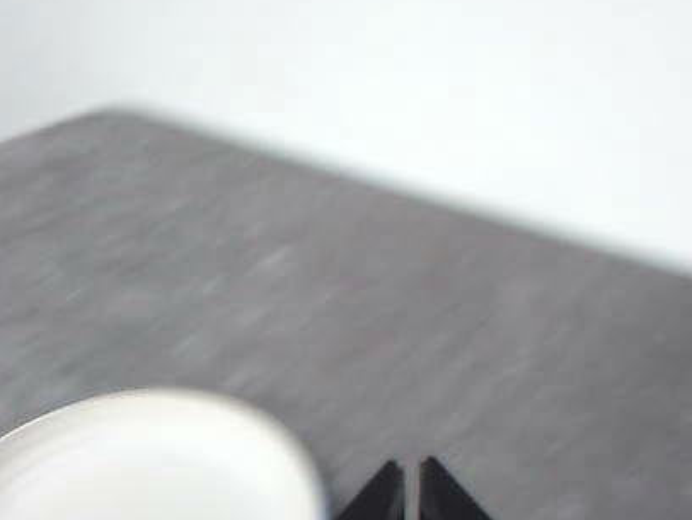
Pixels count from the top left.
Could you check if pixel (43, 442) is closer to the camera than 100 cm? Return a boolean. True
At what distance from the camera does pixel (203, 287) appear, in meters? Roughly 0.683 m from the viewpoint.
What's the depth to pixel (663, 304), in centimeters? It's roughly 66.0 cm from the lens.
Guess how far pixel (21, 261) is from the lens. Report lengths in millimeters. The depth is 717 mm.
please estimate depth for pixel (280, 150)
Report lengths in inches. Close to 36.5 in.
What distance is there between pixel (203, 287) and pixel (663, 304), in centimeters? 40.5 cm or so.
